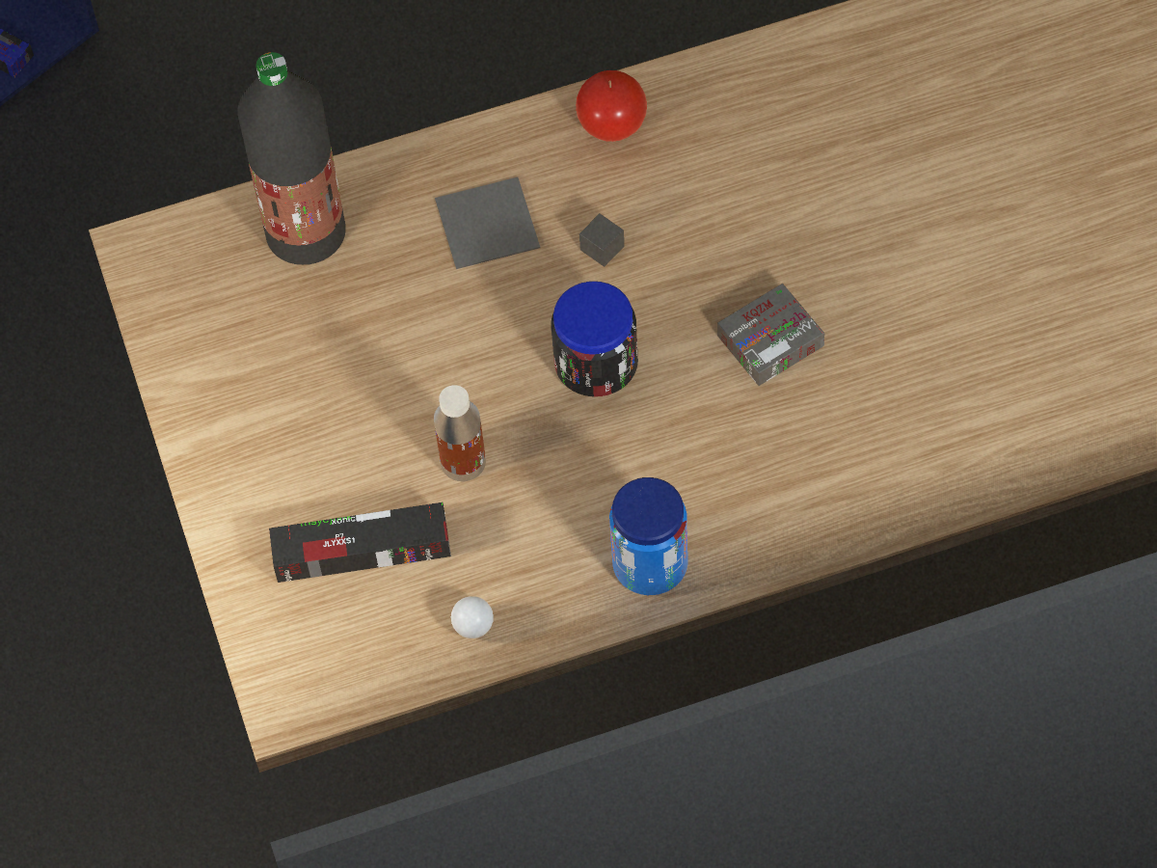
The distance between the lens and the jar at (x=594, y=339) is 3.4 metres.
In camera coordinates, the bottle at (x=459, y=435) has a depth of 3.3 metres.
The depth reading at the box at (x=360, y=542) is 3.4 metres.
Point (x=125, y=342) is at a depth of 3.5 metres.
